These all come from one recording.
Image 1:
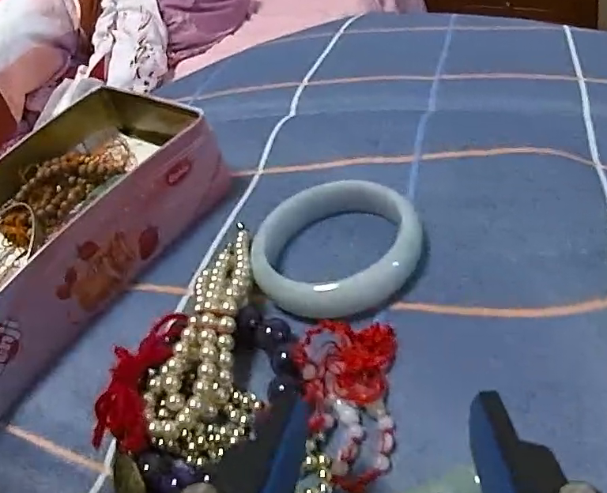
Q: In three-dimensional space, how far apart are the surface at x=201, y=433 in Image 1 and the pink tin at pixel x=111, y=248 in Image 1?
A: My estimate is 0.110 m.
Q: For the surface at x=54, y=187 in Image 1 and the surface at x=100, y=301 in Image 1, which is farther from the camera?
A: Probably the surface at x=54, y=187 in Image 1.
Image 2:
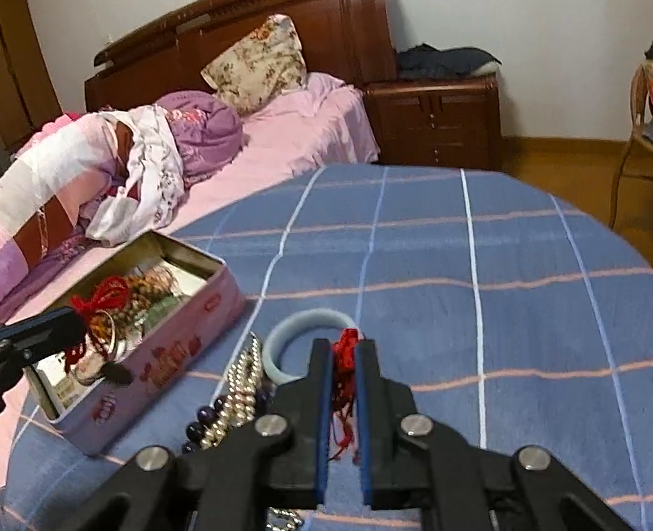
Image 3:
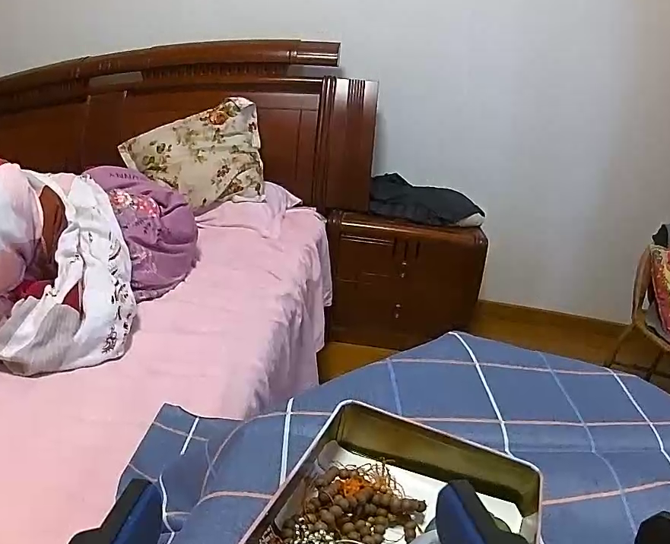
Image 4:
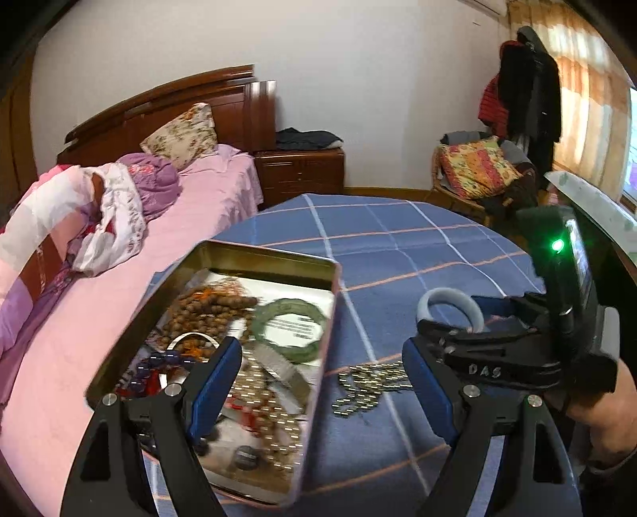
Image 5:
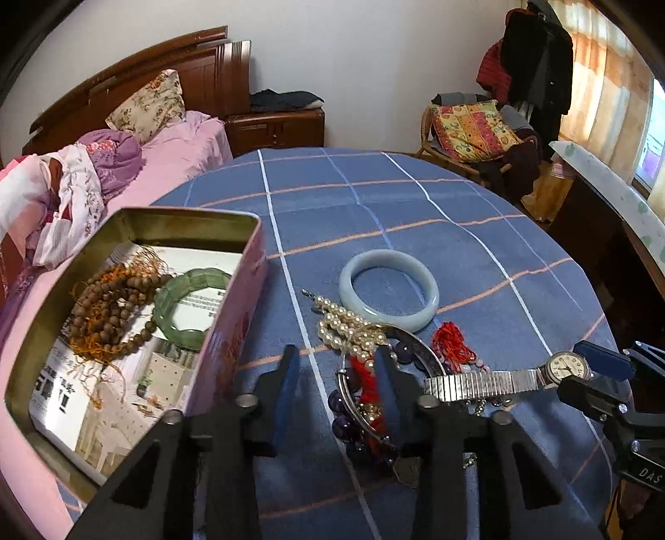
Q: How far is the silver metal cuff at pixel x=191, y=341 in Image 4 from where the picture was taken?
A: I'd say 0.169 m.
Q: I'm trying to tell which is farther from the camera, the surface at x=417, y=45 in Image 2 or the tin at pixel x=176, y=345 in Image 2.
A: The surface at x=417, y=45 in Image 2 is the farther one.
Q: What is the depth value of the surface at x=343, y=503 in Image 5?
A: Roughly 0.094 m.
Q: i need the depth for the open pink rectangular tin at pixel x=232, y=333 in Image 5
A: About 0.125 m from the camera.
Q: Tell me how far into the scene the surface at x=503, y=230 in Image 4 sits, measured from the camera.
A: Depth: 0.954 m.
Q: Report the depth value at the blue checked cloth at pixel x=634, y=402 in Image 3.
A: It's roughly 0.418 m from the lens.
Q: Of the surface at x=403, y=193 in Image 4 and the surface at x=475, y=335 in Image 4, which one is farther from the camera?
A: The surface at x=403, y=193 in Image 4, by depth.
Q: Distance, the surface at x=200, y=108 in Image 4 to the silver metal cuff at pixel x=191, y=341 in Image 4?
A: I'd say 1.493 m.
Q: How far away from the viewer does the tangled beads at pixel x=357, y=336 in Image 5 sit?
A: About 0.142 m from the camera.
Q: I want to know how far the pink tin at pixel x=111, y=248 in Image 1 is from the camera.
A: About 0.227 m from the camera.
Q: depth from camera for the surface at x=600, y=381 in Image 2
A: Somewhere near 0.183 m.
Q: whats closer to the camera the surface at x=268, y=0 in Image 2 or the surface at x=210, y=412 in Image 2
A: Should be the surface at x=210, y=412 in Image 2.
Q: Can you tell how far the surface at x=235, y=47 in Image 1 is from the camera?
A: Approximately 0.934 m.
